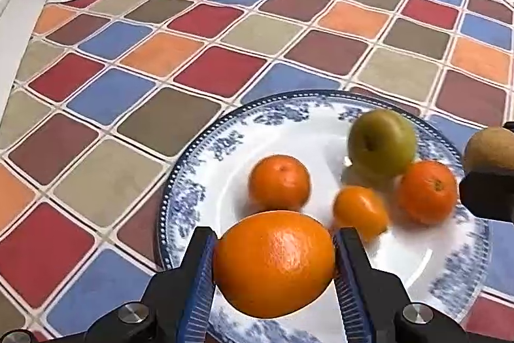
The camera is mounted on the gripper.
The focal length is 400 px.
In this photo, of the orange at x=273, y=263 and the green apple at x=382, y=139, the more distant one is the green apple.
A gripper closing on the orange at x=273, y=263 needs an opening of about 33 millimetres.
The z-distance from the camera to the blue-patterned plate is 223 millimetres.
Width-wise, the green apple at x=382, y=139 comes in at 45 millimetres.
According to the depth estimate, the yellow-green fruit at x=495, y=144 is 146 millimetres from the camera.
